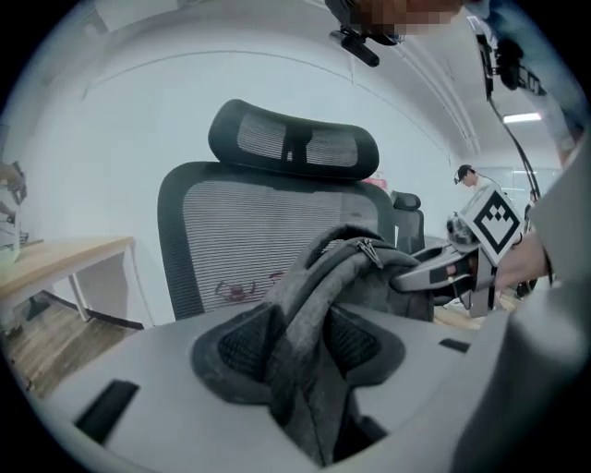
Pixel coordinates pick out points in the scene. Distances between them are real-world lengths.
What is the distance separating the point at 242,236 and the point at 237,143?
16.8 cm

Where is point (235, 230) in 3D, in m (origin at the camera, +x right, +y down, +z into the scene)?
(-0.110, -0.010, 0.237)

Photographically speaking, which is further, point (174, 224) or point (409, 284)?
point (174, 224)

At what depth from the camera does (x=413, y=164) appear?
113.0 cm

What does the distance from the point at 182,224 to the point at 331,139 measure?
1.154 ft

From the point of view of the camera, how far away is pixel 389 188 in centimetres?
103.8

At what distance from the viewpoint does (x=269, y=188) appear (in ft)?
0.863

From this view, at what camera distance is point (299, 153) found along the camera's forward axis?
0.270 metres

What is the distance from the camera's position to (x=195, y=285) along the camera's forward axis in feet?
0.642

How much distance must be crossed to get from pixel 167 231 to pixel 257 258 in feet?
0.524

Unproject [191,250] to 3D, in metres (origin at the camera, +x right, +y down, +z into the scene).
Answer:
(-0.178, 0.025, 0.204)

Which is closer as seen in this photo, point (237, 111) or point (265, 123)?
point (237, 111)

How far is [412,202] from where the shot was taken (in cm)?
102.3

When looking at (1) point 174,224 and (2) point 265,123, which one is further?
(2) point 265,123

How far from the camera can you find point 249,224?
0.812ft

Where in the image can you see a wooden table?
(55, 259)

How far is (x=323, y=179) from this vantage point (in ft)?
0.979

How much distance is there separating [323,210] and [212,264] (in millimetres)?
244
